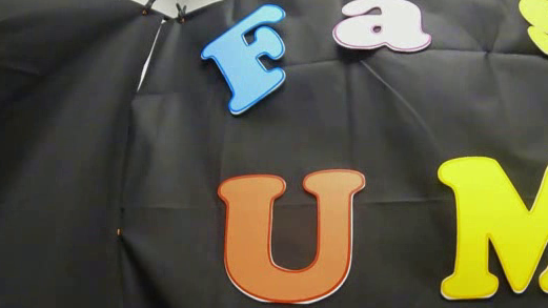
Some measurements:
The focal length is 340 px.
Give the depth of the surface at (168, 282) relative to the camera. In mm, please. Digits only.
668

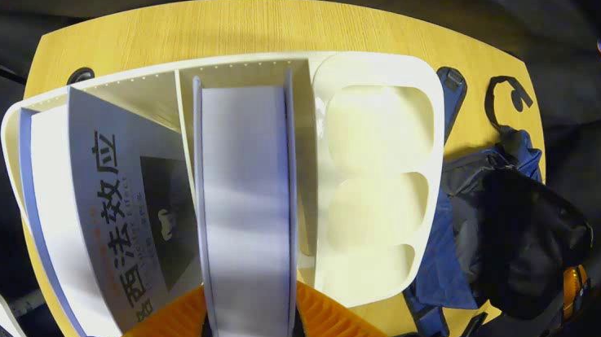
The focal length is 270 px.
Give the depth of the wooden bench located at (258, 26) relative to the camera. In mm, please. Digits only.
324

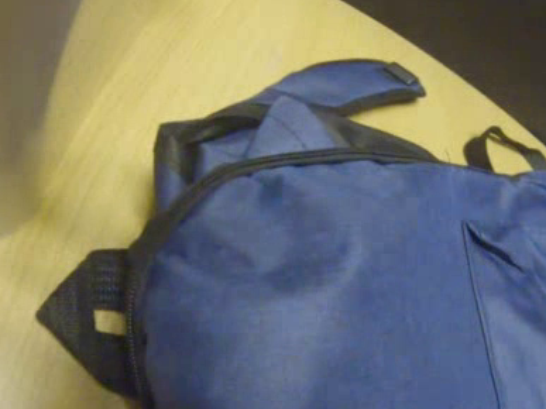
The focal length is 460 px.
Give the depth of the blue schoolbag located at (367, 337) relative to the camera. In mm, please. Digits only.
171

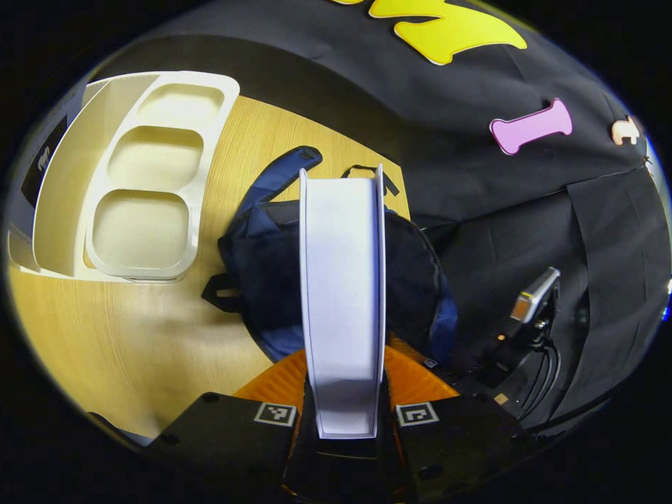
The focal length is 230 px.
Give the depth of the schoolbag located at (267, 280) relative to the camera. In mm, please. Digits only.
307

